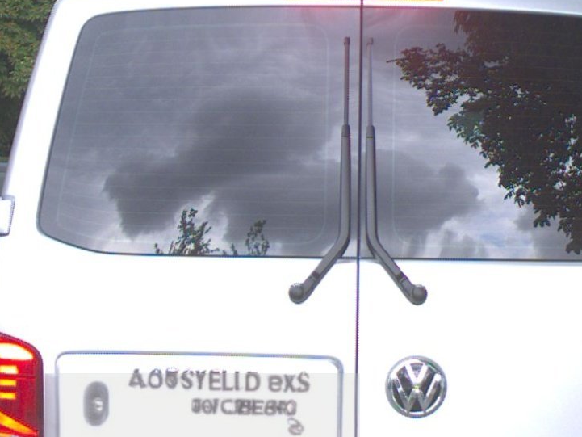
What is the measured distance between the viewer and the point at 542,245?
20.2 ft

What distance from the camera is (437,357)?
6160 millimetres

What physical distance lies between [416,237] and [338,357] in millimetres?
316

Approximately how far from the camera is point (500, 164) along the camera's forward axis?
6.12 m

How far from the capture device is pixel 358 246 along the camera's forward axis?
6083 mm

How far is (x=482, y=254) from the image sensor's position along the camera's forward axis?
616cm

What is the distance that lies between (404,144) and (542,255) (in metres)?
0.39

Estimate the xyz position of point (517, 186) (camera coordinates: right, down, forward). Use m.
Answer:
(0.50, -0.07, 6.08)

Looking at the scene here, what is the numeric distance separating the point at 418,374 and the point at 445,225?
0.35 meters

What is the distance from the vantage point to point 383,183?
6159 mm

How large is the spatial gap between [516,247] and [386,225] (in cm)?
31

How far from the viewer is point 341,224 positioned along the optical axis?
6.15 metres

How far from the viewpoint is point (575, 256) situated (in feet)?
20.1

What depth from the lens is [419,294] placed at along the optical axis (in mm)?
6112

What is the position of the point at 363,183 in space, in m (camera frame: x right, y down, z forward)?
(0.16, -0.08, 6.17)

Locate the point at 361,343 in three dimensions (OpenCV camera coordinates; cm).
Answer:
(16, 27, 614)
